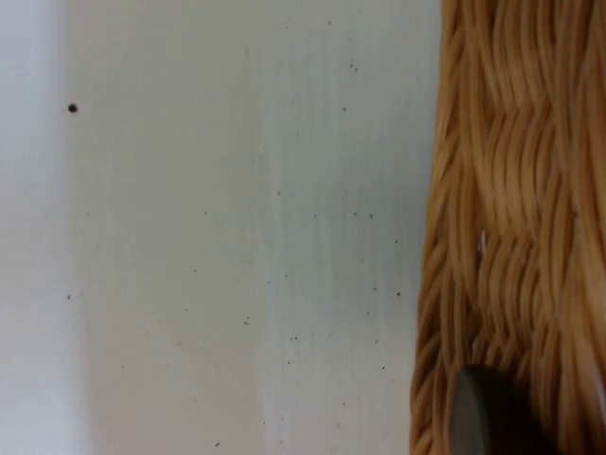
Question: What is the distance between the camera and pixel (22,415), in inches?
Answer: 6.4 inches from the camera.

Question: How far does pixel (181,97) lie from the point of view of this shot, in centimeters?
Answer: Estimated at 17.4 centimeters.

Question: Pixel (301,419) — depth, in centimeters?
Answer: It's roughly 19.8 centimeters from the lens.

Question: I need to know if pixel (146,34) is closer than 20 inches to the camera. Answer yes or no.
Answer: Yes

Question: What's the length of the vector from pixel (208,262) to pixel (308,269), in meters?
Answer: It comes to 0.033 meters.

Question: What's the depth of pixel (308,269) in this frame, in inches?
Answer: About 7.6 inches from the camera.

